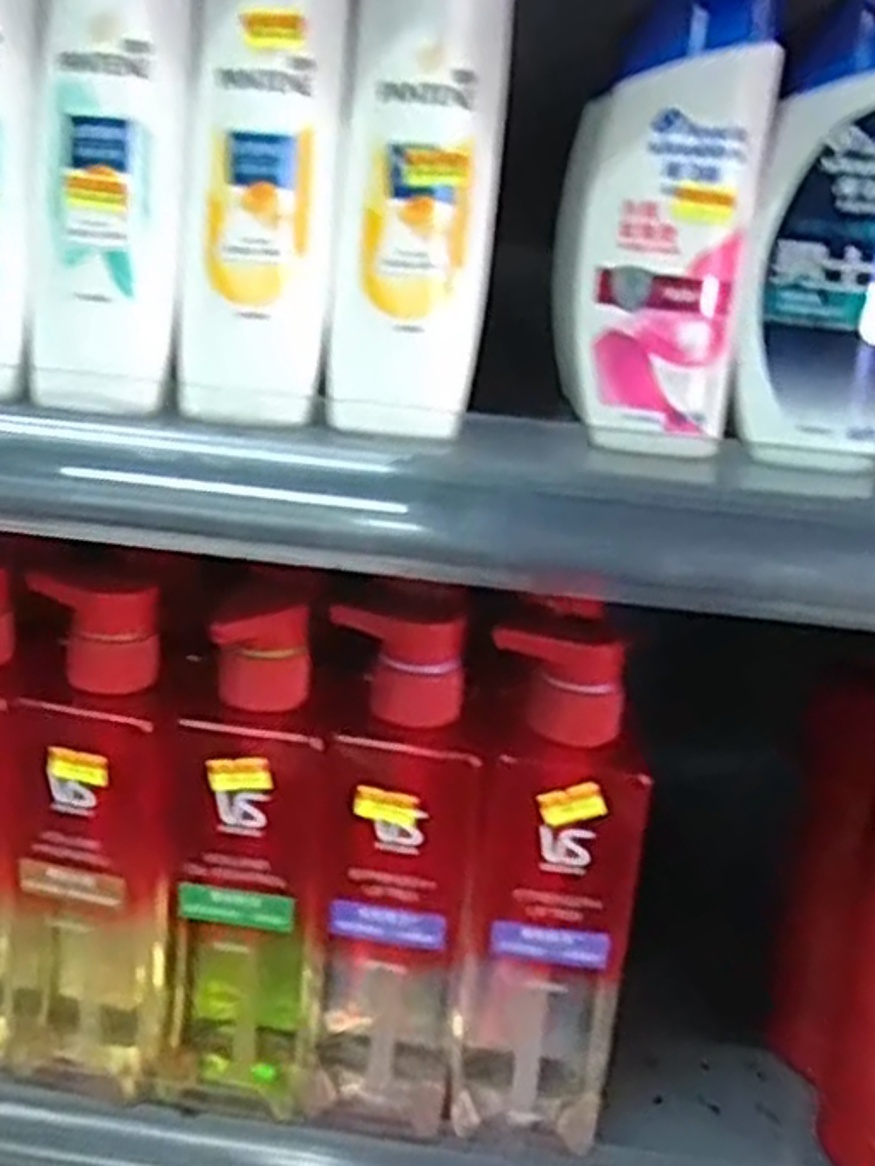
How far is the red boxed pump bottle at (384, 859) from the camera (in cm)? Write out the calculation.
Endpoints: (411, 581), (384, 1130)
Actual size ≈ 22.1 cm
Apparent size = √((411 - 384)² + (1130 - 581)²) = 550 px
Focal length ≈ 1130 px
Distance = focal length · actual size / apparent size = 1130 · 22.1 / 550 = 45.4 cm
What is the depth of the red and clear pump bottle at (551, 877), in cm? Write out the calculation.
Endpoints: (578, 600), (523, 1137)
Actual size ≈ 21.3 cm
Apparent size = √((578 - 523)² + (1137 - 600)²) = 540 px
Distance = focal length · actual size / apparent size = 1130 · 21.3 / 540 = 44.6 cm
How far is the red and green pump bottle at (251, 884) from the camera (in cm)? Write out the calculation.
Endpoints: (255, 588), (235, 1106)
Actual size ≈ 21.2 cm
Apparent size = √((255 - 235)² + (1106 - 588)²) = 518 px
Distance = focal length · actual size / apparent size = 1130 · 21.2 / 518 = 46.2 cm
